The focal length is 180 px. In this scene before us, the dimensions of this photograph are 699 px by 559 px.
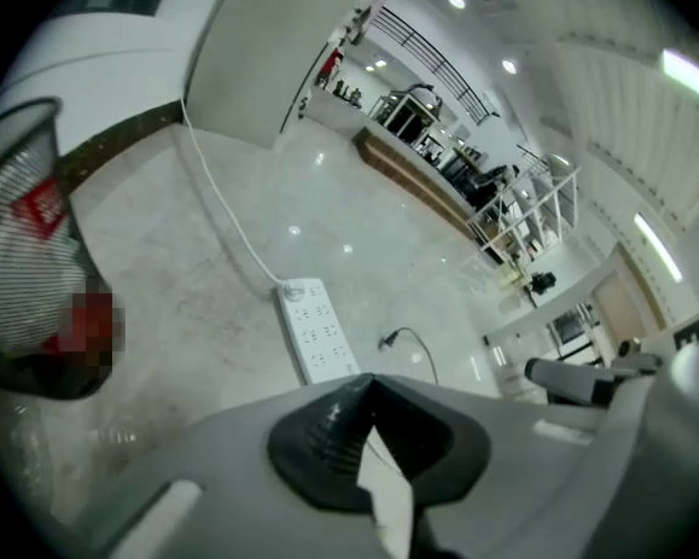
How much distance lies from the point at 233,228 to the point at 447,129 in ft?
27.132

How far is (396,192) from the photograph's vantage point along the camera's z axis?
1230 millimetres

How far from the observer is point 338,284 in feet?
1.453

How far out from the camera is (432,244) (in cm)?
100.6

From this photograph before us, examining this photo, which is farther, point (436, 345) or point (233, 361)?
point (436, 345)

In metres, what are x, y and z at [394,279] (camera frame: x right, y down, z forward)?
(0.146, 0.000, 0.579)

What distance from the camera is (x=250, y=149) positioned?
58.6 cm

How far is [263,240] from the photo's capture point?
1.301 feet

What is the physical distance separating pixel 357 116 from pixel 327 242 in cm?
171.8

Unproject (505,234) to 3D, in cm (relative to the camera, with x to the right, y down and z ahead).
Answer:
(231.5, -69.6, 213.6)

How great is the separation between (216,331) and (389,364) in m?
0.348

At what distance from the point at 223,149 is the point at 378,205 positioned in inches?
28.01

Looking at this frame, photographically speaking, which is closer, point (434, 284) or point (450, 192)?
point (434, 284)

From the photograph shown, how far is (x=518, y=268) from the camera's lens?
8.793ft

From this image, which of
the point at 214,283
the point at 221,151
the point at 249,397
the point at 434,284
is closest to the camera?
the point at 249,397

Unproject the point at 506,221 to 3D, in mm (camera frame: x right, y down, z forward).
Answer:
(2270, -876, 2046)

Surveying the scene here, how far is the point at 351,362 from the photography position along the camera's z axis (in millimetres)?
320

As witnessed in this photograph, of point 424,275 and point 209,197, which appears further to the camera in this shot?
point 424,275

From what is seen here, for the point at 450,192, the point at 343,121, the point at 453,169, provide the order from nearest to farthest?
the point at 343,121
the point at 450,192
the point at 453,169

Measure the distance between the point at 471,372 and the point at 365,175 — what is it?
1.202m

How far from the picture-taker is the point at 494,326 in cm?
88.5

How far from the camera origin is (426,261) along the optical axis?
31.86 inches

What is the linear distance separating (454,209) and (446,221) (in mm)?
466
